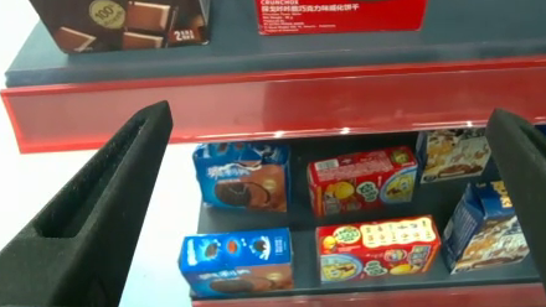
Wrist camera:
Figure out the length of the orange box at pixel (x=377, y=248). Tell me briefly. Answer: I'd put the orange box at pixel (x=377, y=248) at 141 mm.
